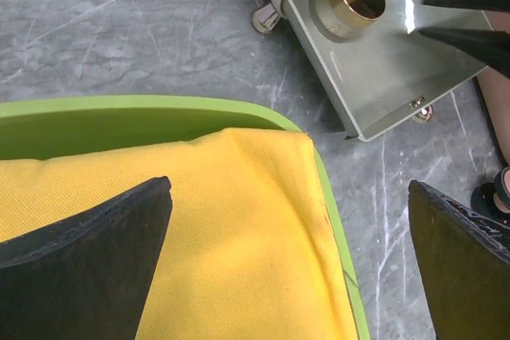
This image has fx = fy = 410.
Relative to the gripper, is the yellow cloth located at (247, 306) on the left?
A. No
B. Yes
B. Yes
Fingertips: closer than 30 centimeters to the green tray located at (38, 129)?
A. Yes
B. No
A. Yes
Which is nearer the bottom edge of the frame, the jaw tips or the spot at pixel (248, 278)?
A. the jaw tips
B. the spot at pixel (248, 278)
B. the spot at pixel (248, 278)
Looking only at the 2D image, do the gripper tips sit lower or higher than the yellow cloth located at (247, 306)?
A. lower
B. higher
B. higher
